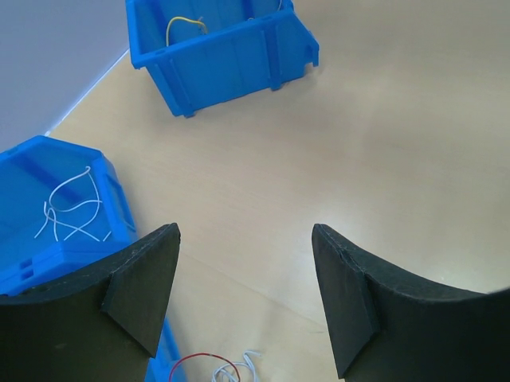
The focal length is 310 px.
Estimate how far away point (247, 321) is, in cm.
31.5
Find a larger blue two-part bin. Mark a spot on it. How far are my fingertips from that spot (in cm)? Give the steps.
Where the fingertips would meet: pixel (244, 229), depth ~ 14.9 cm
Larger blue two-part bin: pixel (257, 47), depth ~ 38.9 cm
Forward = object depth - fingertip depth = 38.9 - 14.9 = 24.0 cm
Right of the fingertips ~ 0.7 cm
Down from the fingertips ~ -20.2 cm
Total distance = sqrt(forward**2 + right**2 + down**2) = sqrt(24.0**2 + 0.7**2 + (-20.2)**2) = 31.4 cm
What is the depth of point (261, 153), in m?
0.413
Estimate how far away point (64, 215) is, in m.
0.402
